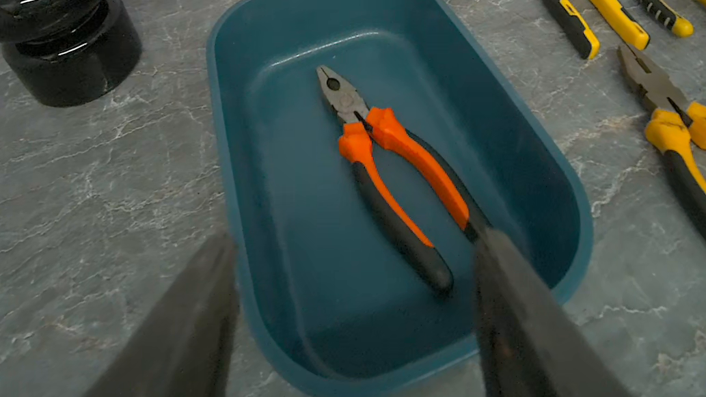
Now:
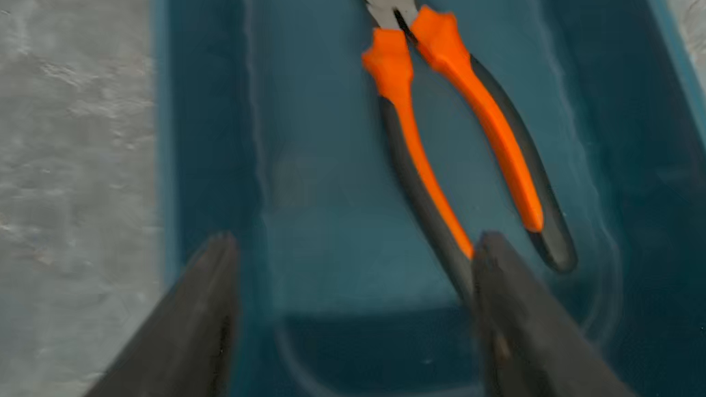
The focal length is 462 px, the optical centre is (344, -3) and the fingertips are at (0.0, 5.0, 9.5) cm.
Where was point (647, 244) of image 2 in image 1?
[539, 224]
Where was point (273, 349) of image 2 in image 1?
[302, 360]
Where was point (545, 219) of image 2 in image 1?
[472, 217]
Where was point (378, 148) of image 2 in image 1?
[354, 197]
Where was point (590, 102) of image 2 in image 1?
[485, 148]
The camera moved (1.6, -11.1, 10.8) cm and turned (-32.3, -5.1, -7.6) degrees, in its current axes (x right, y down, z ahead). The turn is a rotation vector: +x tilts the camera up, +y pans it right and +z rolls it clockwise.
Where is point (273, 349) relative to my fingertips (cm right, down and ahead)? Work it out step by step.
In image 1: (302, 360)
Lens distortion: small
Corrected for the turn = (302, 360) rotated by (32.3, 5.1, 7.6) degrees = (326, 40)
Shift in y = 40 − 349 = -309 px
Pixels from centre = 40 − (-3) = 43 px
Depth = (focal length × move down − pixels from centre × move ahead) / shift = (462 × (-11.1) − 43 × 10.8) / (-309) = (-5128.2 − 464.4) / (-309) = -5592.6 / (-309) = 18.1 cm
Right of the camera ≈ -2.8 cm
Down from the camera ≈ 12.9 cm
From the fingertips = (right, down, depth) − fingertips = (-2.8, 12.9, 18.1) − (0.0, 5.0, 9.5) = (-2.8, 7.9, 8.6) cm
Is that point where the fingertips would close? no
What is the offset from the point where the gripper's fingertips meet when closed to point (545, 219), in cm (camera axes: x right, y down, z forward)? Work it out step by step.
In image 1: (472, 217)
Lens distortion: small
Corrected for the turn = (472, 217) rotated by (32.3, 5.1, 7.6) degrees = (491, -40)
Shift in y = -40 − 219 = -259 px
Pixels from centre = -40 − (-3) = -37 px
Depth = (focal length × move down − pixels from centre × move ahead) / shift = (462 × (-11.1) − (-37) × 10.8) / (-259) = (-5128.2 − (-399.6)) / (-259) = -4728.6 / (-259) = 18.3 cm
Right of the camera ≈ 8.0 cm
Down from the camera ≈ 8.2 cm
From the fingertips = (right, down, depth) − fingertips = (8.0, 8.2, 18.3) − (0.0, 5.0, 9.5) = (8.0, 3.2, 8.8) cm
Is that point where the fingertips would close? no
